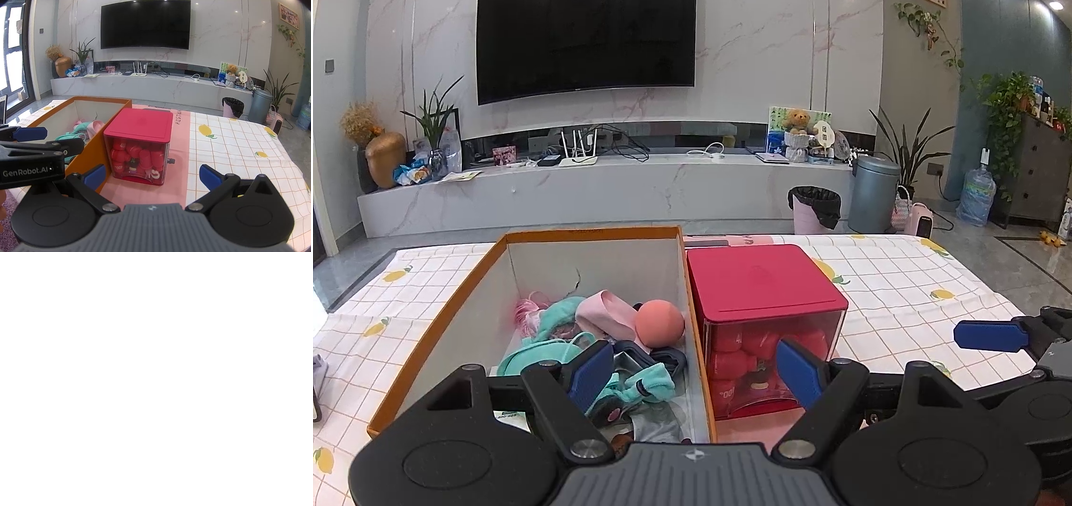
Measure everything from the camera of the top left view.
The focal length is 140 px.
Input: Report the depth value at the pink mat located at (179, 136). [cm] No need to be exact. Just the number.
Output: 46
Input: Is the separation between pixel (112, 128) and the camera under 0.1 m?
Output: No
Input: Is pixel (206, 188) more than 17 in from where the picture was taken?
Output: No
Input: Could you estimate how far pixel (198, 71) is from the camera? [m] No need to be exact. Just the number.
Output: 1.75
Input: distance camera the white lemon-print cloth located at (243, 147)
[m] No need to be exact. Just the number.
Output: 0.41
